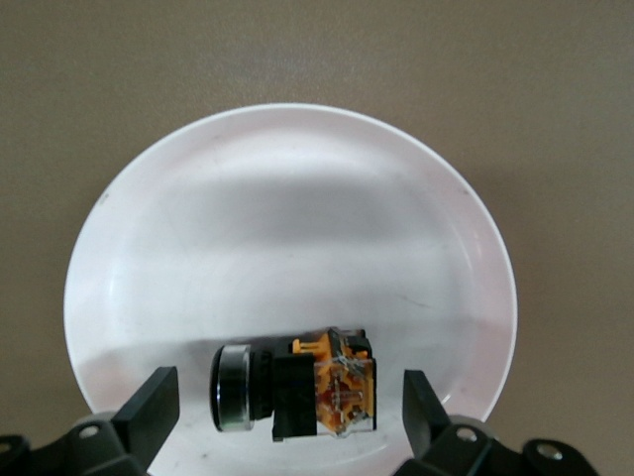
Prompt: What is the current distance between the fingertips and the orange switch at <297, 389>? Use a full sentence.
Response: From the end effector fingertips to the orange switch at <297, 389> it is 12mm.

